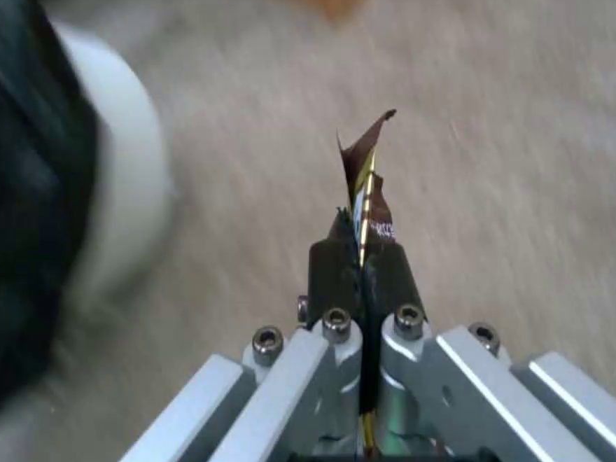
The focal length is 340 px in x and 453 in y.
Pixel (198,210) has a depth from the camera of 45.7 cm.
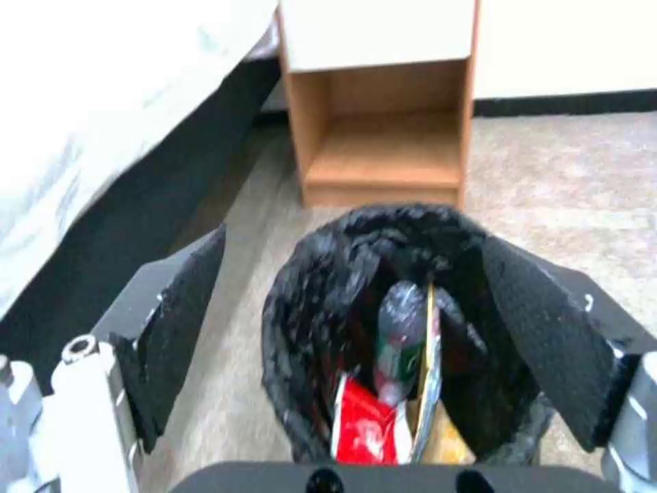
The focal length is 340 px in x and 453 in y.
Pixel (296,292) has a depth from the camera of 36.5 cm.
